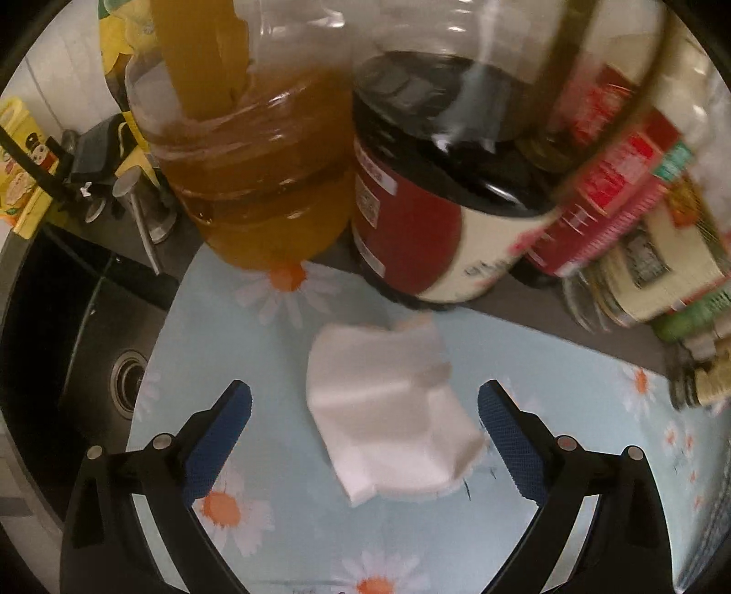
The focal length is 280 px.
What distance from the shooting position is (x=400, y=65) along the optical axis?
0.07 meters

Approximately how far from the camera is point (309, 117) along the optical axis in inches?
3.62

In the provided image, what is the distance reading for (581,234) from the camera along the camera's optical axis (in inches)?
4.53

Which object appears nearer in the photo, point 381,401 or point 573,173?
point 573,173

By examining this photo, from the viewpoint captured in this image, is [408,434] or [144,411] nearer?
[408,434]

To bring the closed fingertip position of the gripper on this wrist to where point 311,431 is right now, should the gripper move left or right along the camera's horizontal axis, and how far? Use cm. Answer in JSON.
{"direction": "left", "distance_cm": 3.0}

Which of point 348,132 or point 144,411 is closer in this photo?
point 348,132

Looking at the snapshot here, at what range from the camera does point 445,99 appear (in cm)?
7.1

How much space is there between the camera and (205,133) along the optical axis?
3.20 inches

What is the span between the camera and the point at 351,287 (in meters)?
0.17

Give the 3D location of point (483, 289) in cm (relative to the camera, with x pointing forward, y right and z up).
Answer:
(14.8, 6.5, 0.9)

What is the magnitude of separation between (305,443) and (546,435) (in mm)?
120

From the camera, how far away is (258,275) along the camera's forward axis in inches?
6.75

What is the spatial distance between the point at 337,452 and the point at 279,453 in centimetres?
5.2

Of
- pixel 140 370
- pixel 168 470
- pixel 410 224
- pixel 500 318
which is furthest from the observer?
pixel 140 370

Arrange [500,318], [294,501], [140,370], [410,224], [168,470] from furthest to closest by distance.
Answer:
[140,370] > [500,318] > [294,501] > [410,224] > [168,470]

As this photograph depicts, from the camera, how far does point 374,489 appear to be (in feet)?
0.36

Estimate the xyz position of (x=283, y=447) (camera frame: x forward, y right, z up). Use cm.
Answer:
(13.8, -4.6, -7.9)

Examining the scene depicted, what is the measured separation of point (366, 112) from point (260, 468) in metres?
0.18

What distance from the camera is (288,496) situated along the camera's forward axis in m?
0.13

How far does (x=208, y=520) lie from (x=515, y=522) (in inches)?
7.66

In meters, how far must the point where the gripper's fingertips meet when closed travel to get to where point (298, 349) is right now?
0.05

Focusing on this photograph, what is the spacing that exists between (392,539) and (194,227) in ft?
0.82

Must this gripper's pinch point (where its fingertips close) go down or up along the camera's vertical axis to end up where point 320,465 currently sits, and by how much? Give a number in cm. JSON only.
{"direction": "down", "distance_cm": 5.3}

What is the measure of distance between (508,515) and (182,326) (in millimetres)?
244

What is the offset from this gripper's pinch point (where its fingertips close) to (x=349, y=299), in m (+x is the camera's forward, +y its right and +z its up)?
(0.038, -0.010, 0.039)

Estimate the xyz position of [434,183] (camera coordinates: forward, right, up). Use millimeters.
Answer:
(80, 21, 38)
